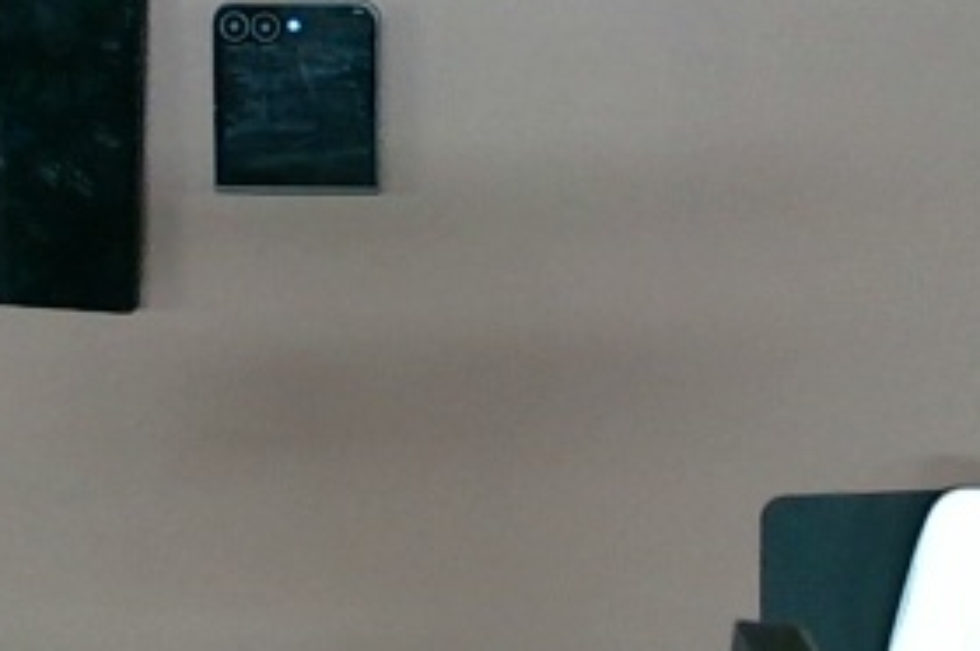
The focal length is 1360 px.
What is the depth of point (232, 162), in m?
0.601
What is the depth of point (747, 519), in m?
0.628
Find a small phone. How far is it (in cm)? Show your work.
Location: (292, 64)
Edge pixels: (297, 1), (297, 190)
Size in pixels = 190 - 1 = 189 px
Real size ≈ 8.3 cm
Depth = focal length * real size / size in pixels = 1360 * 8.3 / 189 = 59.7 cm
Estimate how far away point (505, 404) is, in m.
0.619
